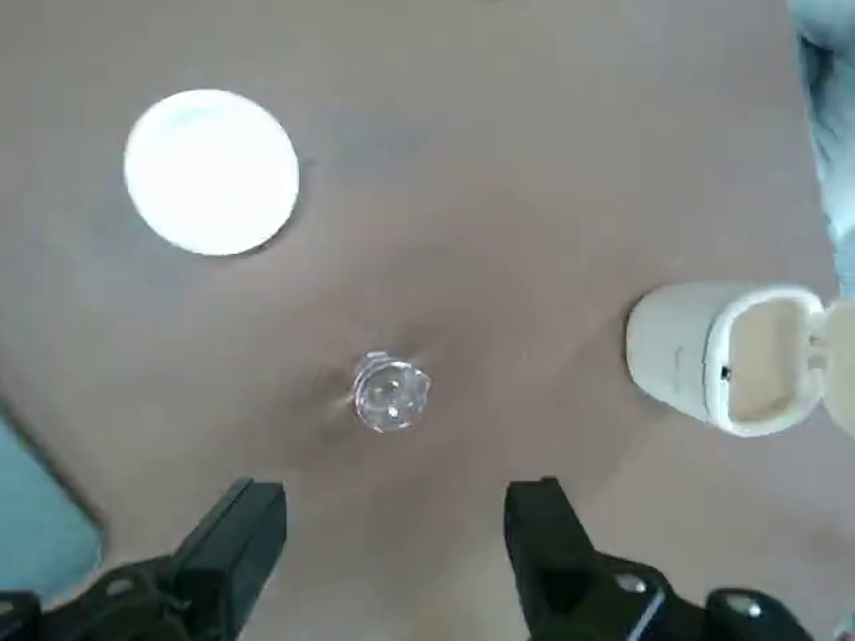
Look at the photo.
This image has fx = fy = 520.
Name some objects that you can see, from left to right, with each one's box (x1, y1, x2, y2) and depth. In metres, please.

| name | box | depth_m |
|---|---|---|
| white round plate | [124, 89, 299, 255] | 0.406 |
| clear glass cup | [353, 351, 432, 433] | 0.495 |
| white container with lid | [627, 282, 855, 437] | 0.488 |

